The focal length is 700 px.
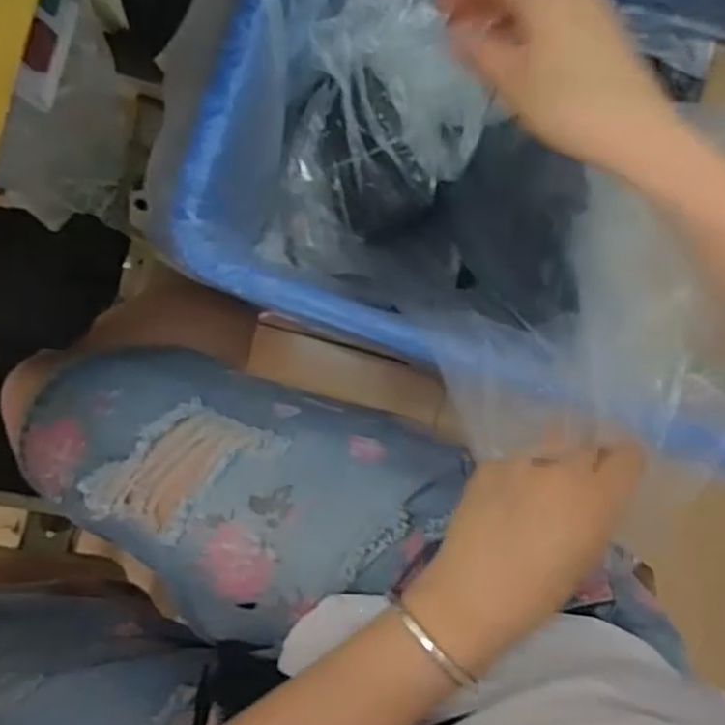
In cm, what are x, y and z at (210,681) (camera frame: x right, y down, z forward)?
(-10.0, 22.0, 49.4)

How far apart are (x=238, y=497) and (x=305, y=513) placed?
4.6 centimetres

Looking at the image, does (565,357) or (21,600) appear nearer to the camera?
(565,357)

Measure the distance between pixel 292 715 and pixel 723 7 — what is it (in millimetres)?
627

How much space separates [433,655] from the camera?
31.7cm

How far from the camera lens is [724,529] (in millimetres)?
1071

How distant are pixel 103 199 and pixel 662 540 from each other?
99.6 centimetres

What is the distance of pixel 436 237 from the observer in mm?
599

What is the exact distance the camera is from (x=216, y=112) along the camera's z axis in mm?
451

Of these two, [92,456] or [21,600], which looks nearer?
[92,456]

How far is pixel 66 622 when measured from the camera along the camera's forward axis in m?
0.552

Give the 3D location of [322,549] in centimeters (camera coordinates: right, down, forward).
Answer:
(-2.1, 11.9, 44.5)

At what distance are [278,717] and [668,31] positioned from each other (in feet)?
2.184

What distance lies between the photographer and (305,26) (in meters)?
0.506

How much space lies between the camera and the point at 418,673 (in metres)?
0.314

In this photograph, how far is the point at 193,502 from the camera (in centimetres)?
46.7

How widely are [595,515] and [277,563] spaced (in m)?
0.211

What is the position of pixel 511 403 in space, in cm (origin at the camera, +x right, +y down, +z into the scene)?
(9.7, 2.6, 42.7)

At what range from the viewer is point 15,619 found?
530mm
